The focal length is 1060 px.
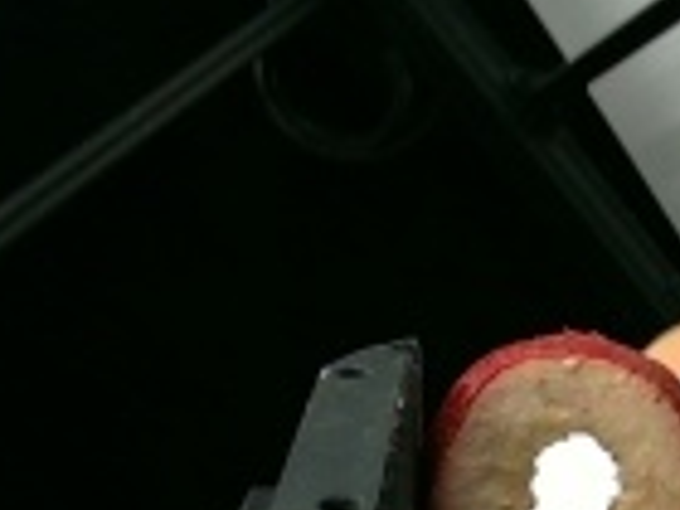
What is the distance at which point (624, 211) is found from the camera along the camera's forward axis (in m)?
1.678

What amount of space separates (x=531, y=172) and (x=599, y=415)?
61.55 inches

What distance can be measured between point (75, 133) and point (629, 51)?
747mm

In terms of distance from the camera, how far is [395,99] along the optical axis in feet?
5.531

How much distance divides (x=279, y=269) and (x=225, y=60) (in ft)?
0.994

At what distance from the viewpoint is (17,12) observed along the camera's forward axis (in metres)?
1.490

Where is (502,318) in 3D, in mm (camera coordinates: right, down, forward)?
(264, 101, 1678)

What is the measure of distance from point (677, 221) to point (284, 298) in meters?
0.826

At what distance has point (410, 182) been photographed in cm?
169.6

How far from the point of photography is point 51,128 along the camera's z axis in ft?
4.838

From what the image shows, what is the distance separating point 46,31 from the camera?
59.09 inches

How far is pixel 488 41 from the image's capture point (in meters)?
1.658

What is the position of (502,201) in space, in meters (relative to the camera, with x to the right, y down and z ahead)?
(0.268, -0.086, 1.714)

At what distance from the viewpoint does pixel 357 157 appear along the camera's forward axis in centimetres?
165.0

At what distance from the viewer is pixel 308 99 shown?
5.419 ft

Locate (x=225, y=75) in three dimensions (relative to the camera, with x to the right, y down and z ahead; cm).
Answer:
(-15.4, -25.0, 157.0)
